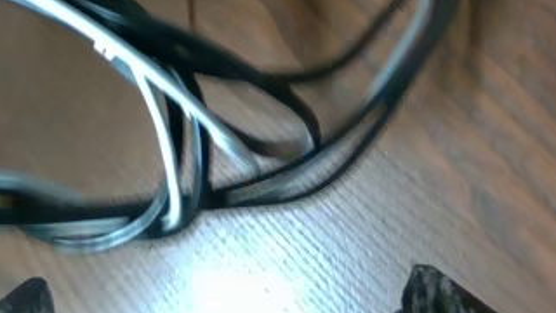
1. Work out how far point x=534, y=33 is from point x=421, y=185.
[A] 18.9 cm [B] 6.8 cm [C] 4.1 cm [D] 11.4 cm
[B]
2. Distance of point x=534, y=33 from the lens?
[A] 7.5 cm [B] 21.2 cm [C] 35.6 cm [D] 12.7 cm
[B]
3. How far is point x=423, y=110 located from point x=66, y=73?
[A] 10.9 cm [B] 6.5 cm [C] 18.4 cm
[C]
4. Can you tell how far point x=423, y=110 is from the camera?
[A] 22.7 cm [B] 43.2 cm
[A]
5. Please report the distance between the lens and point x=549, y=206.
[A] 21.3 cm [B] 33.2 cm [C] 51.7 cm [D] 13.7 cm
[A]
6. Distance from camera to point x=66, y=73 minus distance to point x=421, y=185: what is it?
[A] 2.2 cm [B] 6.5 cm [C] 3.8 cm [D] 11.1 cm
[B]
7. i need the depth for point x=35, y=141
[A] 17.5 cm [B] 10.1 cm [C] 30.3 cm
[C]
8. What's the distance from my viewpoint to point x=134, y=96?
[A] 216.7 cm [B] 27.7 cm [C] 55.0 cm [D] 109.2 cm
[B]
